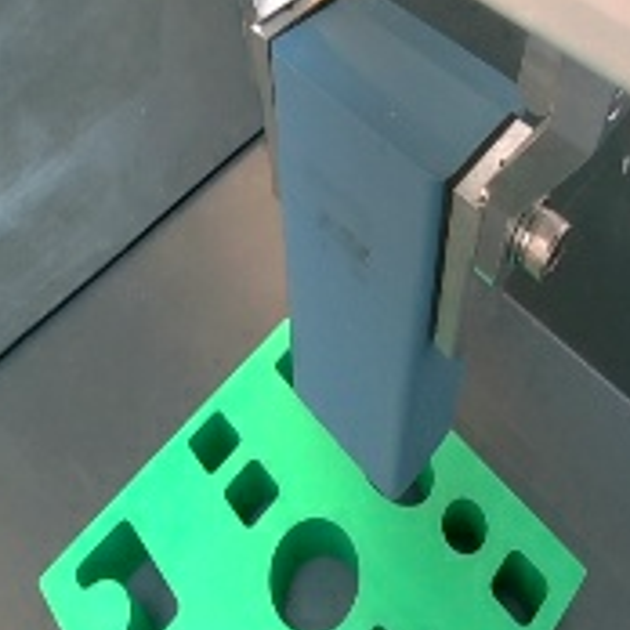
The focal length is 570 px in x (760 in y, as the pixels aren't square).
**Question:** farther from camera: pixel x=139, y=602 or pixel x=385, y=153?
**Answer:** pixel x=139, y=602

**Question:** From where the camera stands, is pixel x=276, y=349 or pixel x=617, y=190 closer?
**Answer:** pixel x=617, y=190

**Question:** Compute the norm of the vector from pixel x=276, y=349 to pixel x=309, y=92. Round it.
**Answer:** 28cm

**Question:** Which lies at a shorter distance from the camera: pixel x=161, y=128 or pixel x=309, y=92?
**Answer:** pixel x=309, y=92

**Question:** Does the gap between the lens and pixel x=255, y=204 exceed 100cm?
**Answer:** no

**Question:** Tell me the distance between pixel x=139, y=602 and pixel x=161, y=128. Round it.
**Answer:** 33cm

